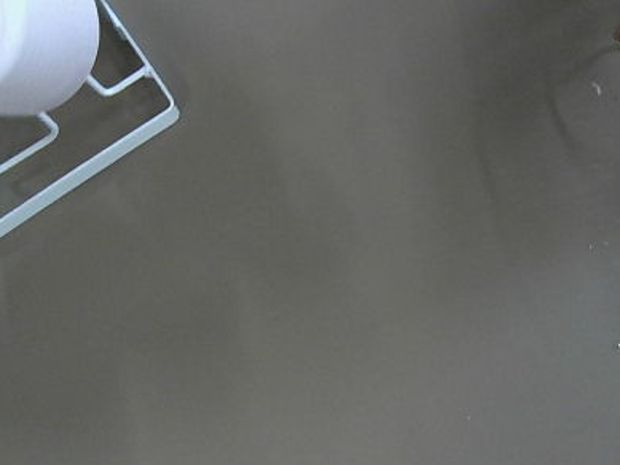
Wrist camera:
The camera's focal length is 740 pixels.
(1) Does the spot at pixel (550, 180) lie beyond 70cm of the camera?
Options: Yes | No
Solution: No
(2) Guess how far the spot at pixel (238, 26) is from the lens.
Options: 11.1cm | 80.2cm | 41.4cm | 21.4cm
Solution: 41.4cm
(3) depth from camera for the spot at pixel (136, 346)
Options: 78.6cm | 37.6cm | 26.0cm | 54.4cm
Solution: 37.6cm
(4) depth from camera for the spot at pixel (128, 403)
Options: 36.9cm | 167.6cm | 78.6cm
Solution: 36.9cm
